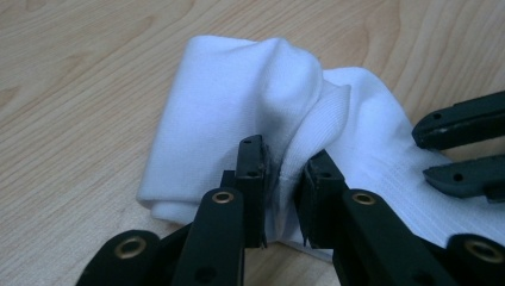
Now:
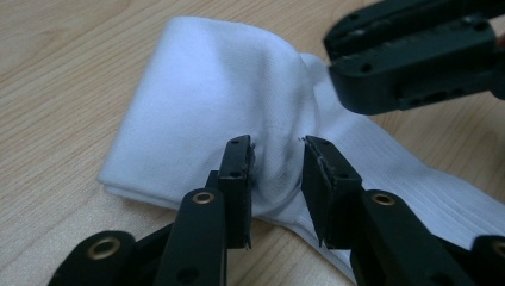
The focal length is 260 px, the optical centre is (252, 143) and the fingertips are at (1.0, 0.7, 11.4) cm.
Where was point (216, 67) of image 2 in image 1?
[234, 81]
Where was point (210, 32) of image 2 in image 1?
[229, 50]
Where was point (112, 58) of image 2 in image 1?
[135, 80]
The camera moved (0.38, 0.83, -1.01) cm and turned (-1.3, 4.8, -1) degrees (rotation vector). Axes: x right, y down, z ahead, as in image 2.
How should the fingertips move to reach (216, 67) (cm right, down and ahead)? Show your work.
Same point in image 1: (234, 81)
Lens distortion: small
Corrected for the turn = (234, 81) rotated by (1.3, -4.8, 1) degrees = (213, 74)
Disparity in y = 74 - 67 = 7 px, too small to triangulate
Depth by eye ~ 10.2 cm
Right of the camera = (x - centre x) * depth / focal length = (216 - 252) * 10.2 / 260 = -1.4 cm
Down from the camera = (y - centre y) * depth / focal length = (67 - 143) * 10.2 / 260 = -3.0 cm
From the fingertips = (right, down, depth) - fingertips = (-1.4, -3.0, 10.2) - (1.0, 0.7, 11.4) = (-2.4, -3.7, -1.2) cm
Between the fingers? no
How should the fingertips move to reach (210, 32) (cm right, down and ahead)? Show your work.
Same point in image 1: (229, 50)
Lens distortion: small
Corrected for the turn = (229, 50) rotated by (1.3, -4.8, 1) degrees = (208, 42)
Disparity in y = 42 - 32 = 10 px
Pixels from centre = 42 - 143 = -101 px
Depth = (focal length * move down - pixels from centre * move ahead) / disparity = (260 * 0.83 - (-101) * (-1.01)) / 10 = (215.8 - 102.01) / 10 = 113.79 / 10 = 11.4 cm
Right of the camera = (x - centre x) * depth / focal length = (210 - 252) * 11.4 / 260 = -1.8 cm
Down from the camera = (y - centre y) * depth / focal length = (32 - 143) * 11.4 / 260 = -4.9 cm
From the fingertips = (right, down, depth) - fingertips = (-1.8, -4.9, 11.4) - (1.0, 0.7, 11.4) = (-2.8, -5.6, 0.0) cm
Between the fingers? no
